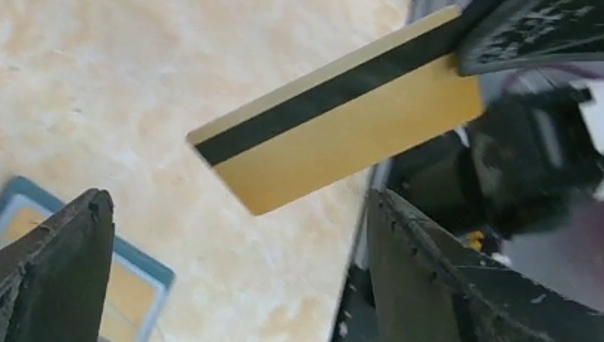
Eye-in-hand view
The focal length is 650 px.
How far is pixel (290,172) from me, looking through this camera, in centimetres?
about 20.9 cm
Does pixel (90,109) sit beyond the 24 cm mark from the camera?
yes
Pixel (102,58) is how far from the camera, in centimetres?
about 38.8 cm
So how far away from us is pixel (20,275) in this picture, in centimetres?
about 9.0 cm
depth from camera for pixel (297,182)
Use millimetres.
about 213 mm
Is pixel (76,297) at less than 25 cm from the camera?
yes
